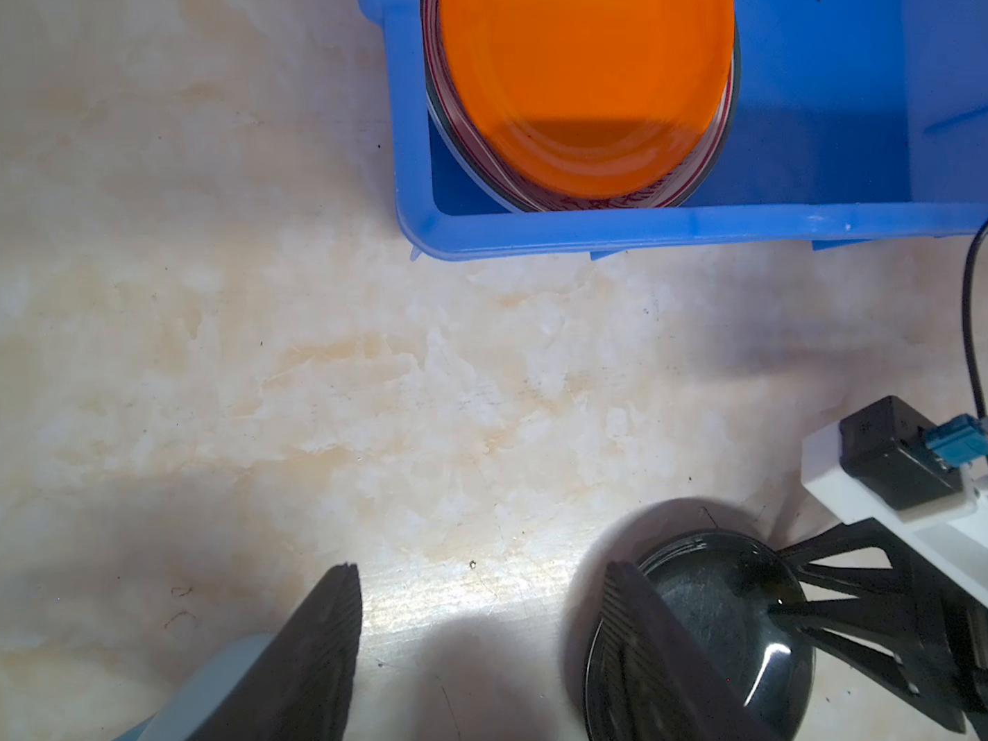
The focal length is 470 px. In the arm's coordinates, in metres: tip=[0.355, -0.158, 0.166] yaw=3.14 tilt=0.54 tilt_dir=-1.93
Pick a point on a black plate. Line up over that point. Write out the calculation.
Black plate: at (712, 624)
Where the gripper would land: (410, 446)
Error right in the picture ≈ 0.183 m
Error up in the picture ≈ -0.111 m
Picture right, in the arm's axes = (cos(yaw), sin(yaw)) = (cos(3.14), sin(3.14)) = (-1.000, 0.002)
Picture up, in the arm's axes = (-sin(yaw), cos(yaw)) = (-0.002, -1.000)
Move = error right · picture right + error up · picture up = 0.183 · (-1.000, 0.002) + (-0.111) · (-0.002, -1.000) = (-0.183, 0.111) m
Goal = tip + move = (0.355, -0.158) + (-0.183, 0.111) = (0.172, -0.047) m
Length of the move = √((-0.183)² + 0.111²) = 0.214 m
Already lined up (within 0.02 m)? 0.214 ≥ 0.02, so no
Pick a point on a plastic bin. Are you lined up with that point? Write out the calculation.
Plastic bin: at (742, 224)
Where the gripper would land: (410, 446)
Error right in the picture ≈ 0.118 m
Error up in the picture ≈ 0.091 m
Picture right, in the arm's axes = (cos(yaw), sin(yaw)) = (cos(3.14), sin(3.14)) = (-1.000, 0.002)
Picture up, in the arm's axes = (-sin(yaw), cos(yaw)) = (-0.002, -1.000)
Move = error right · picture right + error up · picture up = 0.118 · (-1.000, 0.002) + 0.091 · (-0.002, -1.000) = (-0.118, -0.091) m
Goal = tip + move = (0.355, -0.158) + (-0.118, -0.091) = (0.237, -0.249) m
Length of the move = √((-0.118)² + (-0.091)²) = 0.149 m
Lined up (within 0.02 m)? 0.149 ≥ 0.02, so no
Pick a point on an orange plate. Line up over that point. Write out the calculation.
Orange plate: at (583, 54)
Where the gripper would land: (410, 446)
Error right in the picture ≈ 0.087 m
Error up in the picture ≈ 0.189 m
Picture right, in the arm's axes = (cos(yaw), sin(yaw)) = (cos(3.14), sin(3.14)) = (-1.000, 0.002)
Picture up, in the arm's axes = (-sin(yaw), cos(yaw)) = (-0.002, -1.000)
Move = error right · picture right + error up · picture up = 0.087 · (-1.000, 0.002) + 0.189 · (-0.002, -1.000) = (-0.087, -0.189) m
Goal = tip + move = (0.355, -0.158) + (-0.087, -0.189) = (0.268, -0.347) m
Length of the move = √((-0.087)² + (-0.189)²) = 0.208 m
Already lined up (within 0.02 m)? 0.208 ≥ 0.02, so no
